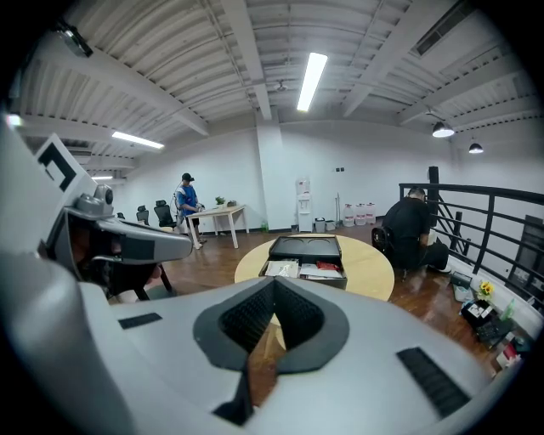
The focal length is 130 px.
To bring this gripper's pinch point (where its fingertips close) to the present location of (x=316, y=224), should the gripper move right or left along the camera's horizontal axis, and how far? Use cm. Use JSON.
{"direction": "right", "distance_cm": 95.6}

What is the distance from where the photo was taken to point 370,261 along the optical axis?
1.293ft

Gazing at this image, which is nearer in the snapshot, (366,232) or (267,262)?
(267,262)

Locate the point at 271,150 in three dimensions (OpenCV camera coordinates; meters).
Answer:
(-0.027, -1.431, 2.685)

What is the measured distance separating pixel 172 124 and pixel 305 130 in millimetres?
3264

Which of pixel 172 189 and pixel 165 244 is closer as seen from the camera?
pixel 165 244

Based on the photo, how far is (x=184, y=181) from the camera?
7.529 feet

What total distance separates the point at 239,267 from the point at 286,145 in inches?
117.20

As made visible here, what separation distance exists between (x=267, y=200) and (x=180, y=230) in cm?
284.1

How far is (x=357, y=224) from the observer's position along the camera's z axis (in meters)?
2.774

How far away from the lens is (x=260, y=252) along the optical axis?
1.978 feet

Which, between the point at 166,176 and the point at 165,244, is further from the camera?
the point at 166,176

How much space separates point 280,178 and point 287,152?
0.673 metres

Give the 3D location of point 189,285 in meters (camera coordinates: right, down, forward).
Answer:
(-1.065, 0.894, 1.349)

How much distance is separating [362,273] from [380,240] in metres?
1.019

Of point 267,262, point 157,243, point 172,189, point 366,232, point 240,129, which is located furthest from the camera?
point 172,189

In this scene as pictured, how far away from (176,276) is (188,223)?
1.266m

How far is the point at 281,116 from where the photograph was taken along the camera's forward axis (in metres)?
2.638

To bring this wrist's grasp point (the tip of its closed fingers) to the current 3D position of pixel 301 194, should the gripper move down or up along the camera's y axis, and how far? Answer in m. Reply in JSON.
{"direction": "up", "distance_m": 0.491}

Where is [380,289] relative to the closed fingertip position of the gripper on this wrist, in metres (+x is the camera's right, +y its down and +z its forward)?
(0.303, 0.152, 0.156)

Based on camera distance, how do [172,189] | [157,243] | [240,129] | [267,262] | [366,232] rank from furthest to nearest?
[172,189] → [240,129] → [366,232] → [267,262] → [157,243]

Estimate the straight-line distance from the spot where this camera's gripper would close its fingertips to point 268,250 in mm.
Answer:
538

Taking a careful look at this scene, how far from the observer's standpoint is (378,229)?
1.040 m

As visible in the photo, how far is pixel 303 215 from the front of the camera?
9.121ft

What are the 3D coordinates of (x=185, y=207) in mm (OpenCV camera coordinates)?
(-1724, -144, 2262)

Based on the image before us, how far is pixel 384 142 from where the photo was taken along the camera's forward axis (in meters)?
2.433

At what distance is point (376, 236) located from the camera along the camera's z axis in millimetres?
1093
